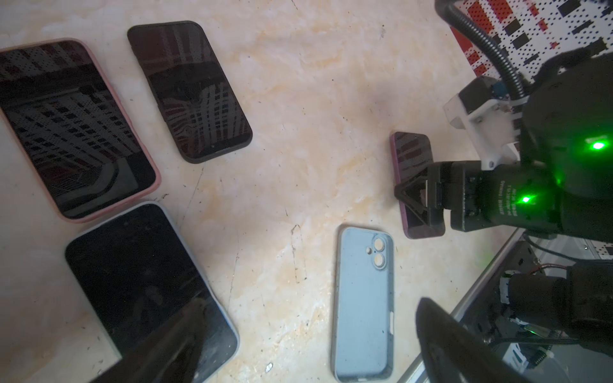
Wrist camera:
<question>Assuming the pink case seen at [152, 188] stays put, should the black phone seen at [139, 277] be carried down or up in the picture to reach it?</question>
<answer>Up.</answer>
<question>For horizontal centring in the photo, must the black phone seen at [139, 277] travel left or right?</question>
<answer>Right.</answer>
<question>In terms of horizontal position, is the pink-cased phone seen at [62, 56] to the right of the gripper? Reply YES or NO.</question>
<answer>NO.</answer>
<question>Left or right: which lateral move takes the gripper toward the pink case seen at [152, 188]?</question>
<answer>Left.</answer>
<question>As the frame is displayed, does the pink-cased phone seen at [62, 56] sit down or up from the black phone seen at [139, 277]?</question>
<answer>Up.</answer>
